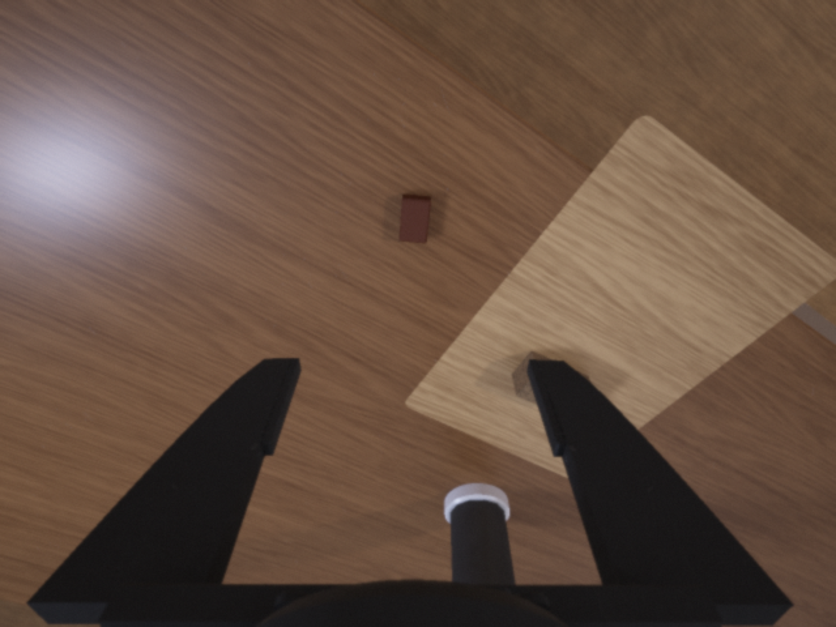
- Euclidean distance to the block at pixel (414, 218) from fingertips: 11in
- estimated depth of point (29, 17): 13in
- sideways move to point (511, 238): right by 3in
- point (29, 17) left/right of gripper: left
